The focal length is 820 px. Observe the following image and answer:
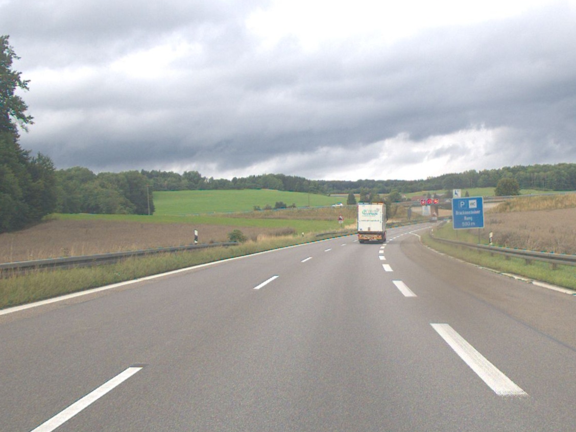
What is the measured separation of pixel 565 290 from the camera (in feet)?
66.7

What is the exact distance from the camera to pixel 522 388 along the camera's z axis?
7958 mm

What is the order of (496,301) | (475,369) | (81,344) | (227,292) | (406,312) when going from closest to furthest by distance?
1. (475,369)
2. (81,344)
3. (406,312)
4. (496,301)
5. (227,292)

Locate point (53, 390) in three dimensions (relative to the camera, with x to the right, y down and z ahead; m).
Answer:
(-2.23, 1.59, 8.07)

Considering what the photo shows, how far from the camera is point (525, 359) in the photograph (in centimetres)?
981

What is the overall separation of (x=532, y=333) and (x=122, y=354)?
601 centimetres

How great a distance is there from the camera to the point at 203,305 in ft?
54.7

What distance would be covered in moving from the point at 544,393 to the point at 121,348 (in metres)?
5.51

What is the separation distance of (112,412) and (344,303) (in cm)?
1055

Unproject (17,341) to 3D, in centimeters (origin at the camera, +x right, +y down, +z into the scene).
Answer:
(-364, 161, 1143)

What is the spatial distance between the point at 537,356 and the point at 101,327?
667 cm

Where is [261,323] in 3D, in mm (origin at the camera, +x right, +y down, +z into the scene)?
(-439, 1686, 13623)

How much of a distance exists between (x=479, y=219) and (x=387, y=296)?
47.8m

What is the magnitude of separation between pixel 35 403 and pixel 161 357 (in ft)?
8.59

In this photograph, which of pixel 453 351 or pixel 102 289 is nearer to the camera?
pixel 453 351

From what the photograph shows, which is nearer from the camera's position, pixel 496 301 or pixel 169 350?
pixel 169 350

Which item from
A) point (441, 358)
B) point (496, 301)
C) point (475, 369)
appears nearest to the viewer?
point (475, 369)

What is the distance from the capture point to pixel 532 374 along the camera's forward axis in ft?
29.0

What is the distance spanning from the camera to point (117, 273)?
79.4 ft

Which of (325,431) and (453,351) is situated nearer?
(325,431)

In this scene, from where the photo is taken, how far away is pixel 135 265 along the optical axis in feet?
86.4

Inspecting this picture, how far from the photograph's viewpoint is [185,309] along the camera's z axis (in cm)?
1601

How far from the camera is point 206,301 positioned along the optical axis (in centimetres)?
1753
